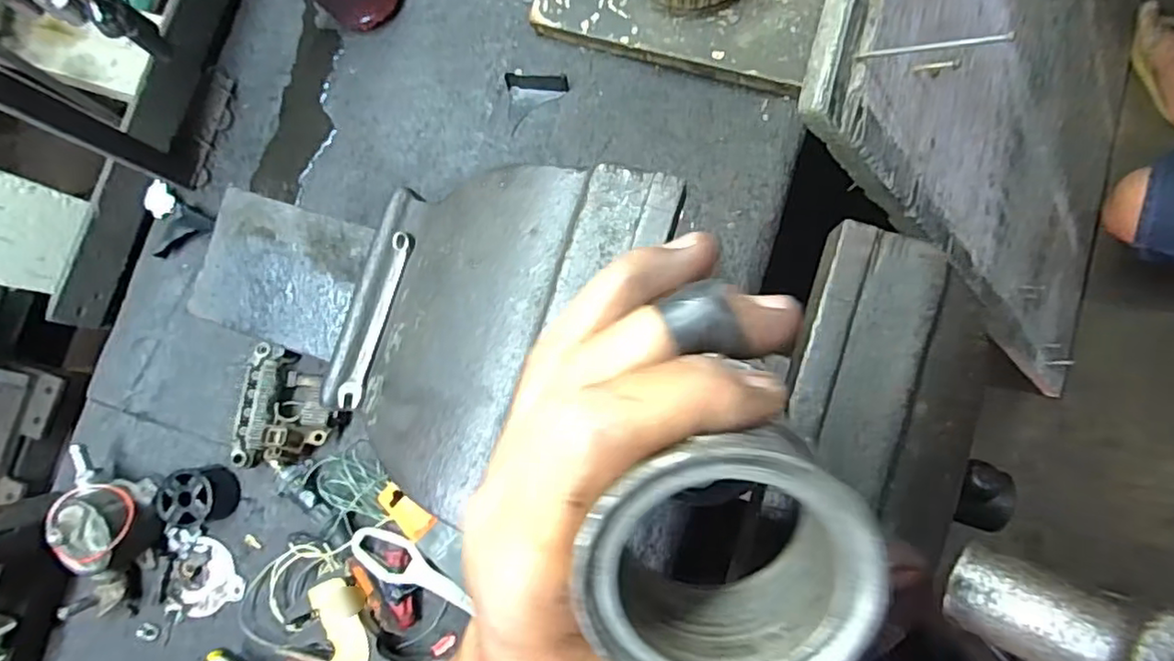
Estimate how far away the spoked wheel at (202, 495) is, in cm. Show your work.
Edges: (153, 498), (241, 497)
True size across the line of sight ≈ 7.9 cm
Size in the image = √((241 − 153)² + (498 − 497)²) = 88 px
Focal length ≈ 630 px
Depth = focal length × true size ÷ size in the image = 630 × 7.9 ÷ 88 = 56.6 cm
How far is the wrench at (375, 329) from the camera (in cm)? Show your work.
Edges: (405, 232), (343, 411)
True size across the line of sight ≈ 11.7 cm
Size in the image = √((405 − 343)² + (411 − 232)²) = 189 px
Depth = focal length × true size ÷ size in the image = 630 × 11.7 ÷ 189 = 39.0 cm
